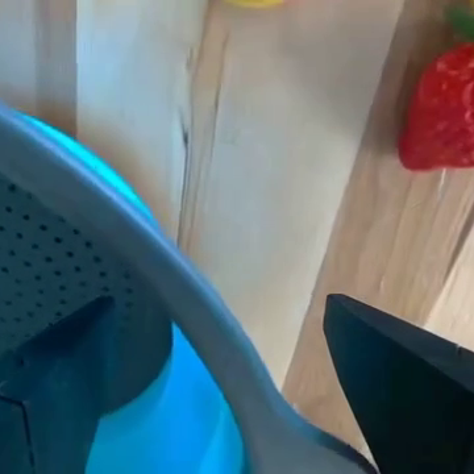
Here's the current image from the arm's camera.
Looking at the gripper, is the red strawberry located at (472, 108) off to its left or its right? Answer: Hmm, right.
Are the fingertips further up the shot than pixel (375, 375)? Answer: Yes.
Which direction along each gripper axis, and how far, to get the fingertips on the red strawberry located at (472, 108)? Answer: Move 5.5 cm right, 4.9 cm up and 0.6 cm forward.
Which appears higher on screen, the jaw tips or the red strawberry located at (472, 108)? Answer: In the 2D image, the red strawberry located at (472, 108) appears higher than the jaw tips.
